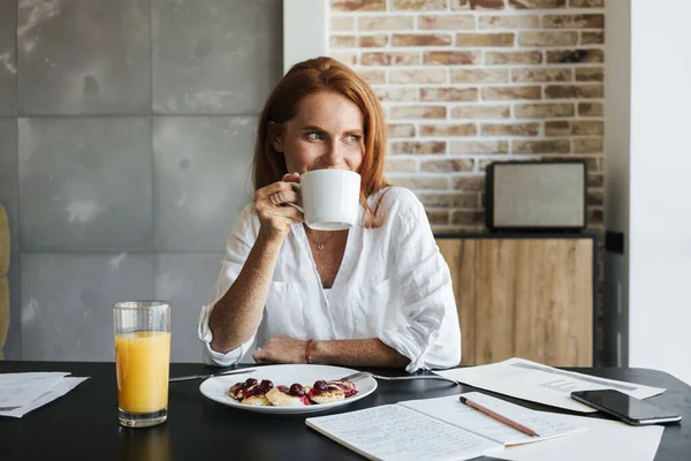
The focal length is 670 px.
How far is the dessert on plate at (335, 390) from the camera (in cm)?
91.0
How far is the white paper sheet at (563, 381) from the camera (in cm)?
106.0
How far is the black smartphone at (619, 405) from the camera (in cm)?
88.5
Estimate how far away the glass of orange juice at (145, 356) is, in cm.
86.0
